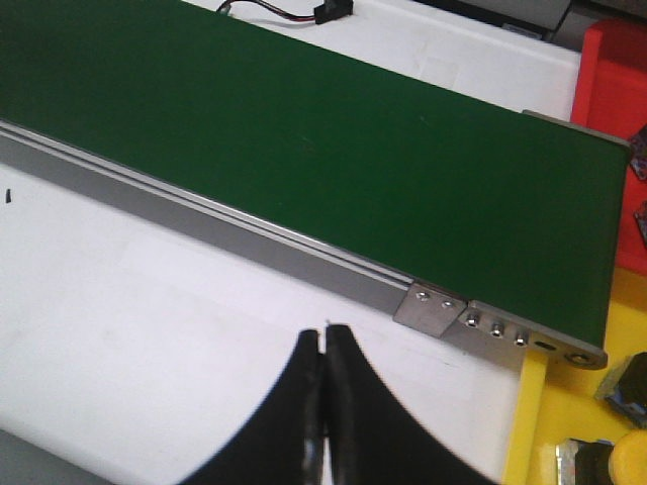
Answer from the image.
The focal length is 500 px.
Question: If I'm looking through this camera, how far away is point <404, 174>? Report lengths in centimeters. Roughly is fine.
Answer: I'd say 33 centimeters.

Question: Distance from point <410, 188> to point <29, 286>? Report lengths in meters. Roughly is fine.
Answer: 0.27 meters or so.

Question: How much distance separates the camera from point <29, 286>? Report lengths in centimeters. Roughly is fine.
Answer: Roughly 35 centimeters from the viewpoint.

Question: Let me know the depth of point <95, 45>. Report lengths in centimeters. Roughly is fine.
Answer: Point <95, 45> sits about 36 centimeters away.

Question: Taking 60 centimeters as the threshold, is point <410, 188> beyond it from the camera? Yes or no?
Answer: no

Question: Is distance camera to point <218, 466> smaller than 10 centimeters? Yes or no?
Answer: yes

